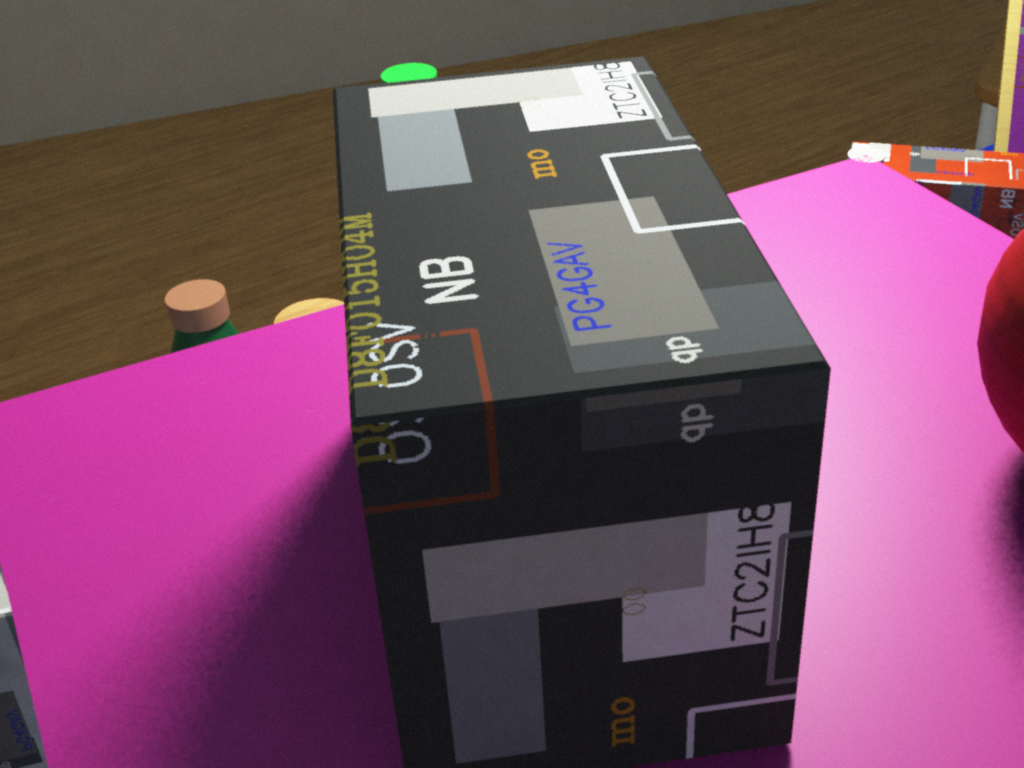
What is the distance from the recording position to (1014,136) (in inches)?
37.94

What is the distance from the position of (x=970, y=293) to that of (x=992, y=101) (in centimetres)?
161.7

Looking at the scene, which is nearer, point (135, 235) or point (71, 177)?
point (135, 235)

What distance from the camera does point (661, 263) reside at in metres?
0.195

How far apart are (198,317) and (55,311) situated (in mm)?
1816

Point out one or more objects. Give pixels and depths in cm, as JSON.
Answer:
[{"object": "box", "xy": [571, 423], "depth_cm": 17.2}]

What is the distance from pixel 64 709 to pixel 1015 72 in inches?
35.55

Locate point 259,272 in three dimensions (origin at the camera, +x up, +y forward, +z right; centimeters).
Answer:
(20.6, 241.0, -46.6)

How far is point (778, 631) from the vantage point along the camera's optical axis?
19.9 centimetres

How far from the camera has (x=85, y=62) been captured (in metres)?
2.906

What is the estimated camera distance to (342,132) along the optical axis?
0.240 m

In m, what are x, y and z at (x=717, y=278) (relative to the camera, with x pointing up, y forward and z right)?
(0.015, 0.191, 0.030)

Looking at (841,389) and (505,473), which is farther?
(841,389)

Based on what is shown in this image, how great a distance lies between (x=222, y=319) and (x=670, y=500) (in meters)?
0.505

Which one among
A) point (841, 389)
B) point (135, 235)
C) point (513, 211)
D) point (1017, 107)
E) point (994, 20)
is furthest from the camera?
point (994, 20)

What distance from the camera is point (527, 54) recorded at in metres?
3.230

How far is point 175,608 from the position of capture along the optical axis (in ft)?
0.820

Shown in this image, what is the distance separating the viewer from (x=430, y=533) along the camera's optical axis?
179 millimetres
